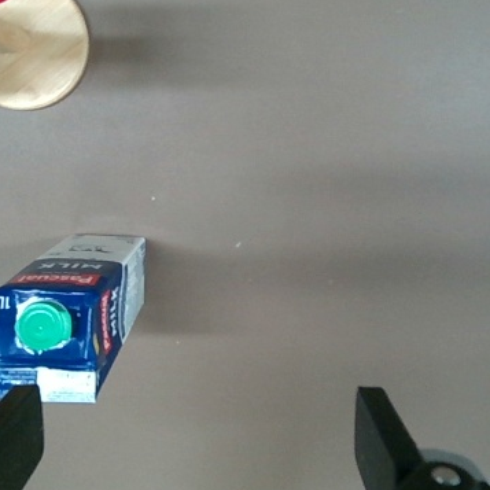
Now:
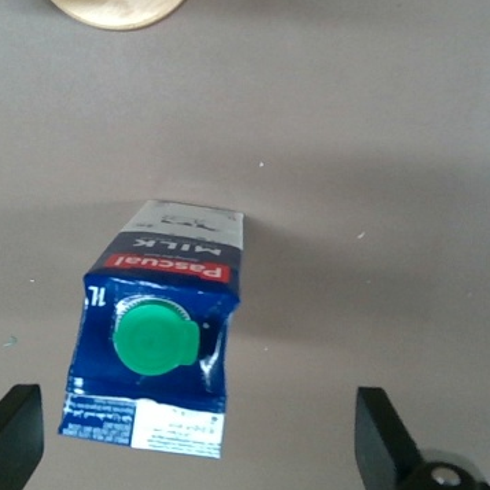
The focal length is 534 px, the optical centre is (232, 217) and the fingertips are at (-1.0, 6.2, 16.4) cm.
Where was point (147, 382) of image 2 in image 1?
[41, 356]
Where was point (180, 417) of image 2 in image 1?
[66, 378]
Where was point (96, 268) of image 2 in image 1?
[5, 284]
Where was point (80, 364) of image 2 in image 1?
out of view
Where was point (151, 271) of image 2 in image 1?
[42, 283]
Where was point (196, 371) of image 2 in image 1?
[74, 345]
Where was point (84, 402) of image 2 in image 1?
[1, 374]
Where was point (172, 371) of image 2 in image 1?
[57, 347]
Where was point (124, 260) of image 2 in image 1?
[25, 277]
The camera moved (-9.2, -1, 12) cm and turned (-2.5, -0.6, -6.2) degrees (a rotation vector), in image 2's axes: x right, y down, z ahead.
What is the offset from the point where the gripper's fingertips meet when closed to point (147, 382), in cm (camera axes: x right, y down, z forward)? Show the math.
In image 1: (41, 356)
Lens distortion: small
Corrected for the turn = (41, 356) rotated by (2.5, 0.6, 6.2) degrees = (37, 310)
Parallax in x = 37 - 147 = -110 px
Pixels from centre = 37 - 232 = -195 px
Depth = (focal length * move right - pixels from centre * move ahead) / parallax = (534 * (-9.2) - (-195) * 12) / (-110) = (-4912.8 - (-2340)) / (-110) = -2572.8 / (-110) = 23.4 cm
Right of the camera = (x - centre x) * depth / focal length = (147 - 232) * 23.4 / 534 = -3.7 cm
Down from the camera = (y - centre y) * depth / focal length = (382 - 217) * 23.4 / 534 = 7.2 cm
From the fingertips = (right, down, depth) - fingertips = (-3.7, 7.2, 23.4) - (-1.0, 6.2, 16.4) = (-2.7, 1.0, 7.0) cm
Between the fingers? no
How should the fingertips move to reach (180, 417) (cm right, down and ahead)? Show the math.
In image 1: (66, 378)
Lens distortion: small
Corrected for the turn = (66, 378) rotated by (2.5, 0.6, 6.2) degrees = (59, 334)
Parallax in x = 59 - 180 = -121 px
Pixels from centre = 59 - 232 = -173 px
Depth = (focal length * move right - pixels from centre * move ahead) / parallax = (534 * (-9.2) - (-173) * 12) / (-121) = (-4912.8 - (-2076)) / (-121) = -2836.8 / (-121) = 23.4 cm
Right of the camera = (x - centre x) * depth / focal length = (180 - 232) * 23.4 / 534 = -2.3 cm
Down from the camera = (y - centre y) * depth / focal length = (417 - 217) * 23.4 / 534 = 8.8 cm
From the fingertips = (right, down, depth) - fingertips = (-2.3, 8.8, 23.4) - (-1.0, 6.2, 16.4) = (-1.3, 2.6, 7.0) cm
Between the fingers? no
